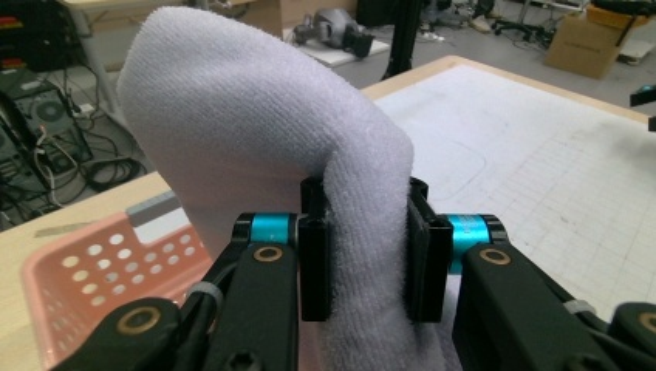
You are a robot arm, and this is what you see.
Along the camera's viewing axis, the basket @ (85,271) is 24.3cm out.
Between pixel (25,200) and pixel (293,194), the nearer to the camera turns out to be pixel (293,194).
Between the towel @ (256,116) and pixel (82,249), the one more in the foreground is the towel @ (256,116).
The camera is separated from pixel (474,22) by 338.7cm.
